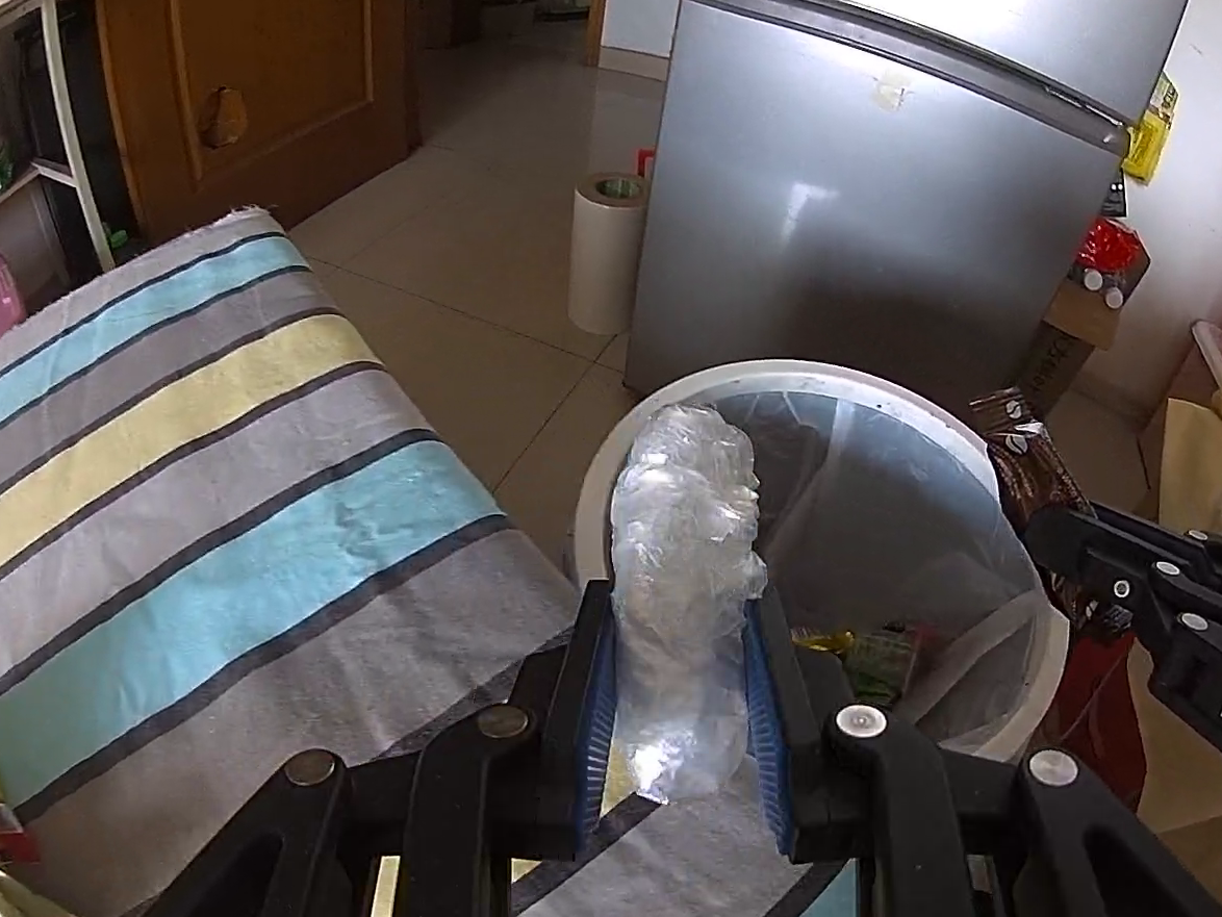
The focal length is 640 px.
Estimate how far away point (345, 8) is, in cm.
101.9
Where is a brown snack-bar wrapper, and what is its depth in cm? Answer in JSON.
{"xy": [1024, 458], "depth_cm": 17.6}
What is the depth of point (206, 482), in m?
0.196
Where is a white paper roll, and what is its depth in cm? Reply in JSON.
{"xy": [608, 209], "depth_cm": 90.4}
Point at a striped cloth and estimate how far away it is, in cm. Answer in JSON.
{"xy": [169, 542], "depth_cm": 17.5}
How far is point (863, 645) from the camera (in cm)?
35.5
